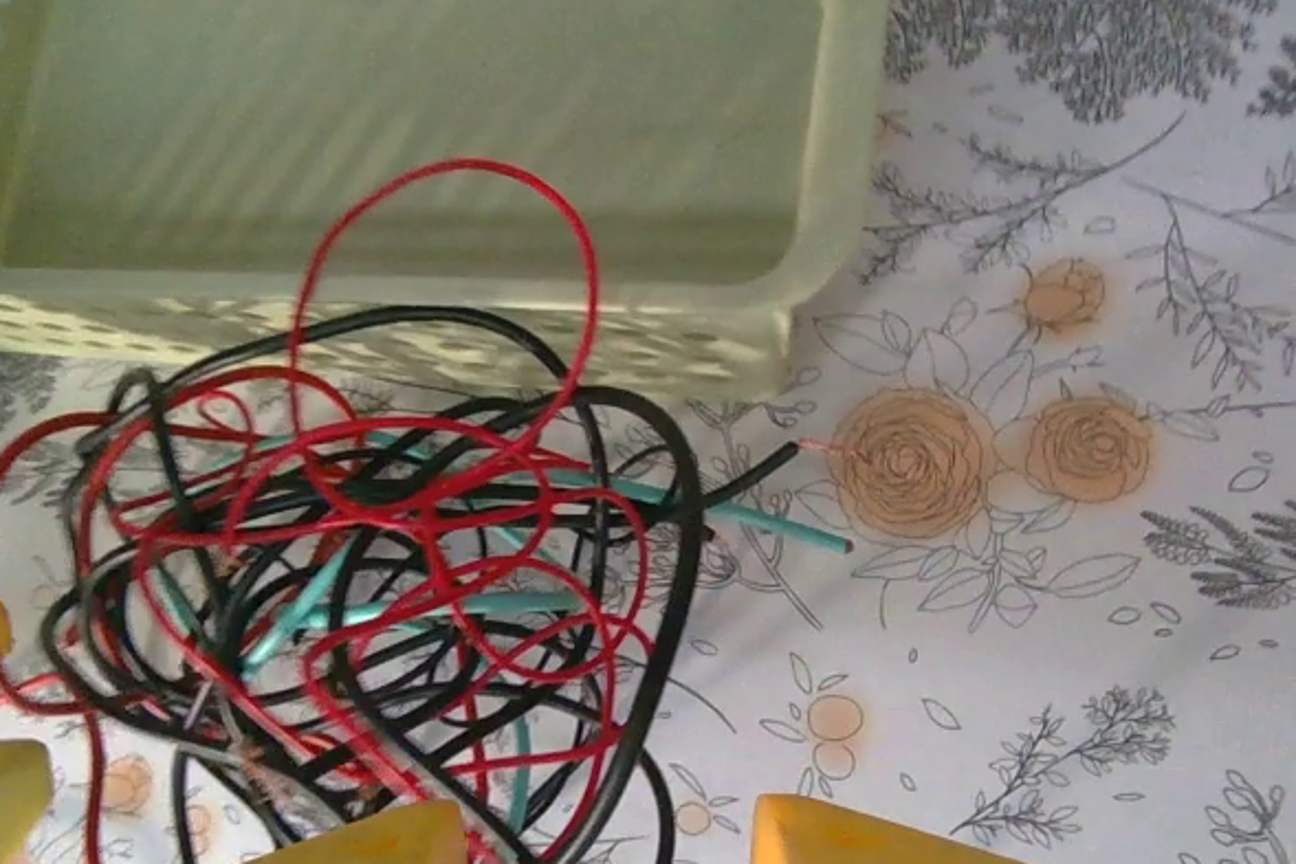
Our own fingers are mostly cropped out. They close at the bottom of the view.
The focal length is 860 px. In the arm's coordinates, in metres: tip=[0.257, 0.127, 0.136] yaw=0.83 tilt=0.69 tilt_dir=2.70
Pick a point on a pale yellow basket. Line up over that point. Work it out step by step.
Pale yellow basket: at (124, 163)
Going straight down, the gripper lands at: (722, 761)
Offset right in the image ≈ -0.186 m
Offset up in the image ≈ 0.190 m
Image right, in the arm's axes = (cos(yaw), sin(yaw)) = (cos(0.83), sin(0.83)) = (0.675, 0.738)
Image up, in the arm's axes = (-sin(yaw), cos(yaw)) = (-0.738, 0.675)
Move = offset right · image right + offset up · image up = -0.186 · (0.675, 0.738) + 0.190 · (-0.738, 0.675) = (-0.266, -0.009) m
Goal = tip + move = (0.257, 0.127) + (-0.266, -0.009) = (-0.009, 0.118) m
Length of the move = √((-0.266)² + (-0.009)²) = 0.266 m
Already lined up (within 0.02 m)? 0.266 ≥ 0.02, so no
